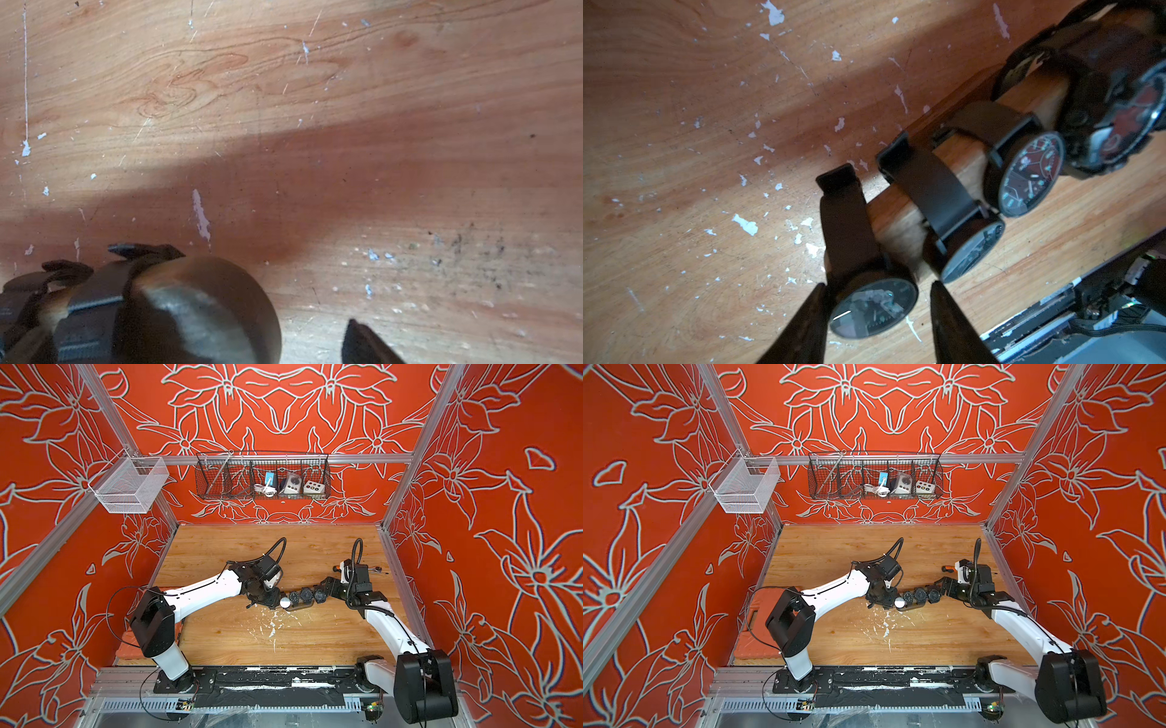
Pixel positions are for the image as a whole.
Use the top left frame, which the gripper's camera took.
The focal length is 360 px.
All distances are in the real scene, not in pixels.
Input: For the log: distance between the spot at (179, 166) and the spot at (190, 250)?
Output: I get 4.7 cm.
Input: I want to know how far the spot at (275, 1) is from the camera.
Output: I'd say 20.4 cm.
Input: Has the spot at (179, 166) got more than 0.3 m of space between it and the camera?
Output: nope
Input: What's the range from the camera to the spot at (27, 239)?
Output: Approximately 24.7 cm.
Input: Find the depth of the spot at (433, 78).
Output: 18.2 cm or so.
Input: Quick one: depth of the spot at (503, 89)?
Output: That's 17.5 cm.
